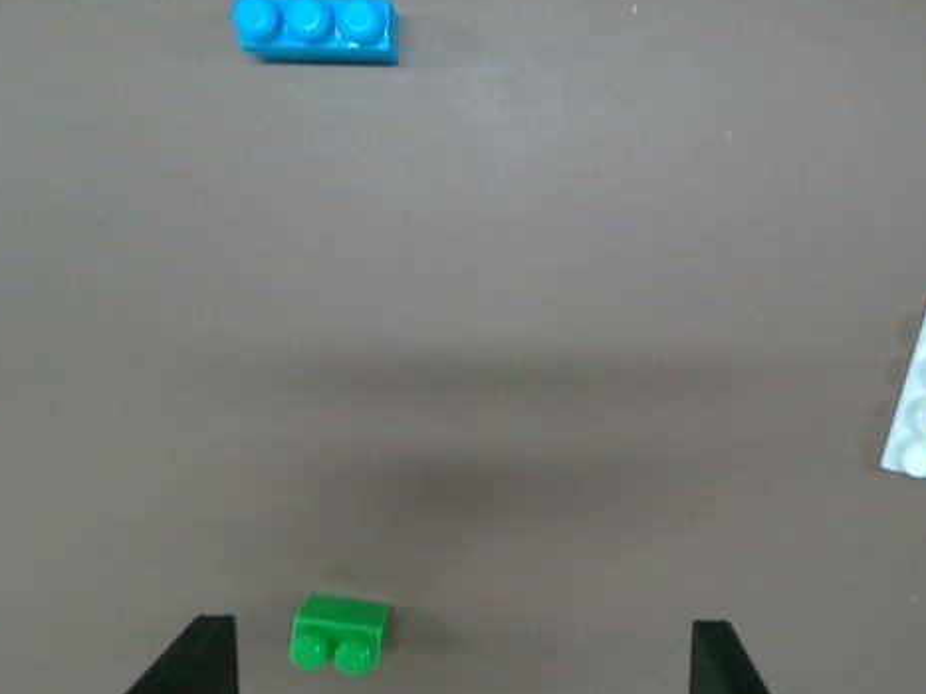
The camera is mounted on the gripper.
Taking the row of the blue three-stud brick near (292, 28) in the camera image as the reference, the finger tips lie below it.
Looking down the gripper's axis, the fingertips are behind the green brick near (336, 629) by 364 millimetres.
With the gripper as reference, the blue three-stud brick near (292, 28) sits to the left.
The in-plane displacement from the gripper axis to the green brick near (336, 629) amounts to 118 millimetres left and 171 millimetres down.
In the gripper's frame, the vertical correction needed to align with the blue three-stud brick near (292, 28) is 227 millimetres up.
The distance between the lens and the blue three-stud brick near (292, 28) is 462 millimetres.
